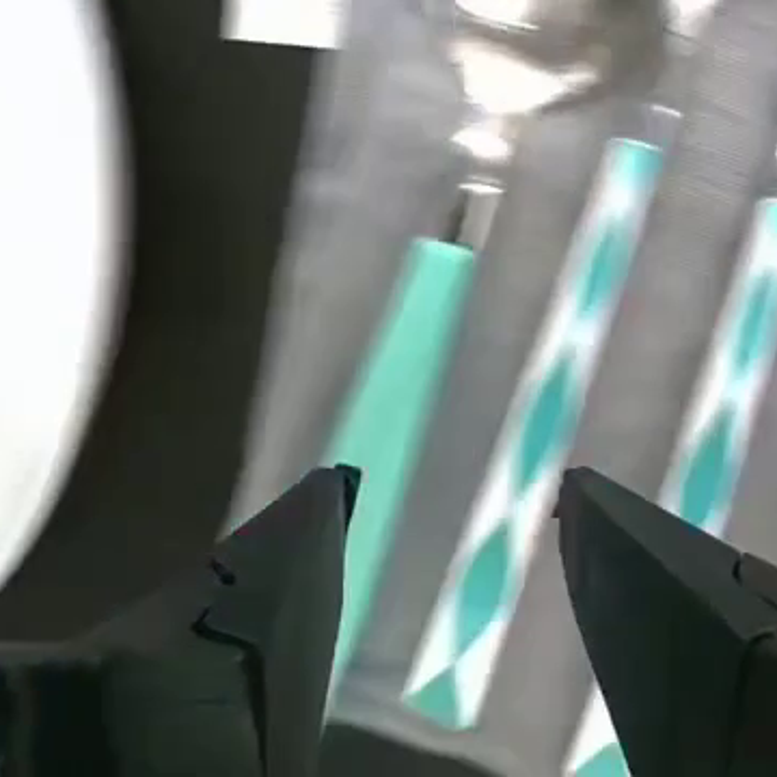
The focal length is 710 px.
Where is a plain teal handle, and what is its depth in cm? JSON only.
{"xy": [376, 441], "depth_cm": 14.7}
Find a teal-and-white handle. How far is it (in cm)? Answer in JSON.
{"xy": [473, 611], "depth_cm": 14.9}
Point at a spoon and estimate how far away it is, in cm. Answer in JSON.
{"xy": [540, 52], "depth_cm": 12.9}
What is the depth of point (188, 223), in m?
0.15
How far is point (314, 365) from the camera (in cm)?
14.9
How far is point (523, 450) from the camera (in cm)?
14.2
